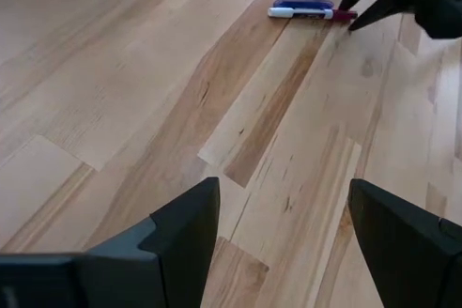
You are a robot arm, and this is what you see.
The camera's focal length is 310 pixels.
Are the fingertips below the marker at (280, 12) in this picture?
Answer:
Yes.
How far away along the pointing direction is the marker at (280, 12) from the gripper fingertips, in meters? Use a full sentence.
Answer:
Projected onto the approach axis, the distance from the fingertips to the marker at (280, 12) comes to 0.256m.
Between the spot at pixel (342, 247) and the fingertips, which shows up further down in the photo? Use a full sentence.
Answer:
The spot at pixel (342, 247) is further down in the photo.
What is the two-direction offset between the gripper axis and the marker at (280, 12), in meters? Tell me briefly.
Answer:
Move 0.009m to the right and 0.075m up.
